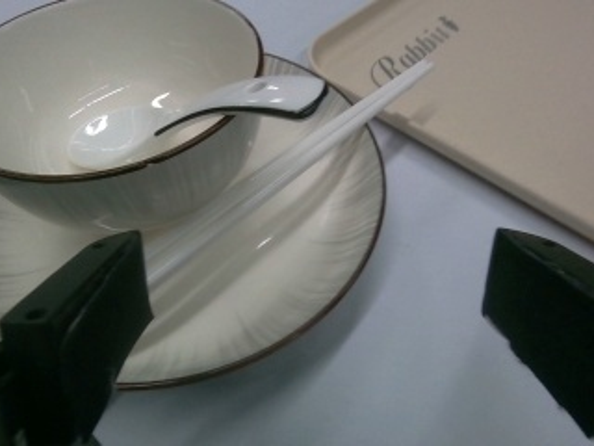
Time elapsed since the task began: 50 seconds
**Question:** Let me know the depth of pixel column 385, row 60.
**Answer:** 269 millimeters

**Question:** What's the camera depth reading for the white spoon at column 197, row 106?
**Answer:** 130 millimeters

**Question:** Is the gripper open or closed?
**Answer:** The gripper is open.

**Question:** From the camera, how far is pixel column 344, row 134?
**Answer:** 191 millimeters

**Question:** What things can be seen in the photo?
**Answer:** A bowl, a spoon, a plate, a pair of white chopsticks, a beige tray and two dark gripper fingers are in view.

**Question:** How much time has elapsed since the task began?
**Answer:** 50 seconds

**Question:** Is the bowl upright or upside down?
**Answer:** Upright

**Question:** Which would the camera see as farther away: pixel column 88, row 201 or pixel column 537, row 108?
**Answer:** pixel column 537, row 108

